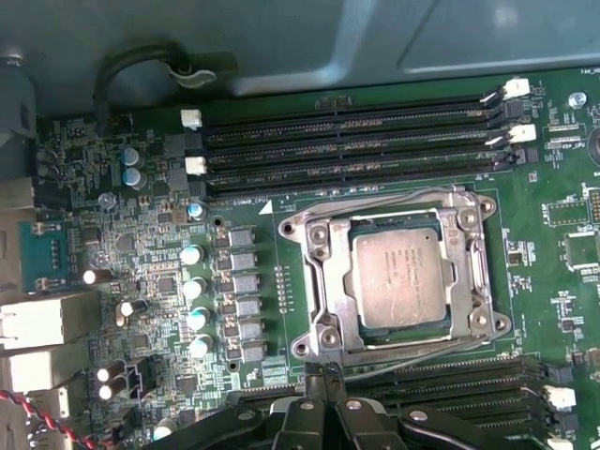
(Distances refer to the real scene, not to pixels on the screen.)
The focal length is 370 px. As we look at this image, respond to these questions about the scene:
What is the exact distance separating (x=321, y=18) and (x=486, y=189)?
0.11m

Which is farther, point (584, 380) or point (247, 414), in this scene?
point (584, 380)

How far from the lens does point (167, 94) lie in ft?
0.55

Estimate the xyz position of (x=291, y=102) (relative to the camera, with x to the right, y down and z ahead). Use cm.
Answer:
(-0.4, -6.0, 17.5)

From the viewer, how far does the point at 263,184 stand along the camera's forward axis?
0.17 metres

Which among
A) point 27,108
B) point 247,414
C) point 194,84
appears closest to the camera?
point 247,414

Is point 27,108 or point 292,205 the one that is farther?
point 292,205

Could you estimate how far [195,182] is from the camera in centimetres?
15.3

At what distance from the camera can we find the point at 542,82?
0.18m

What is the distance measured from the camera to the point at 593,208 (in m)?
0.18

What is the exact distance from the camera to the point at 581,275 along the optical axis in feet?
0.58

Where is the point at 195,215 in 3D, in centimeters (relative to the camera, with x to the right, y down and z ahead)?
(-4.6, -0.6, 16.3)

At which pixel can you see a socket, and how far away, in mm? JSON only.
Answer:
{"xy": [375, 207], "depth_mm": 173}

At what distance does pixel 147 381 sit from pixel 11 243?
0.08m

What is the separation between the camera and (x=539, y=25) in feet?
0.47

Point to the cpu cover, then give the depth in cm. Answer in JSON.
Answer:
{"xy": [328, 282], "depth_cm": 16.6}

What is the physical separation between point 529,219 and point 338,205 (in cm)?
9.2

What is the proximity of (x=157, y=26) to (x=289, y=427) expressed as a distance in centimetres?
12.9

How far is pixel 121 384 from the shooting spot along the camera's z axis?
0.16 m
